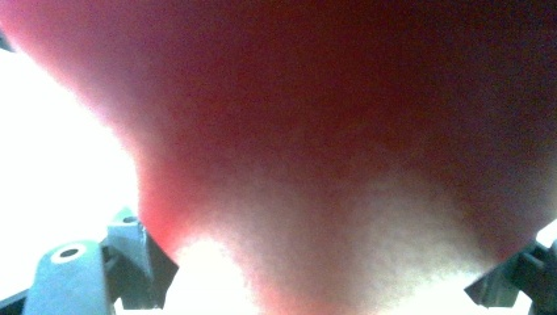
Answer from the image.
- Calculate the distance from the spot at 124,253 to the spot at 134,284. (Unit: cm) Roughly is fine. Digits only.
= 1
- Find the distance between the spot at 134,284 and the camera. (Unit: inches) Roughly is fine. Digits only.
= 3
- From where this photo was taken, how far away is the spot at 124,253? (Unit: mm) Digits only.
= 72
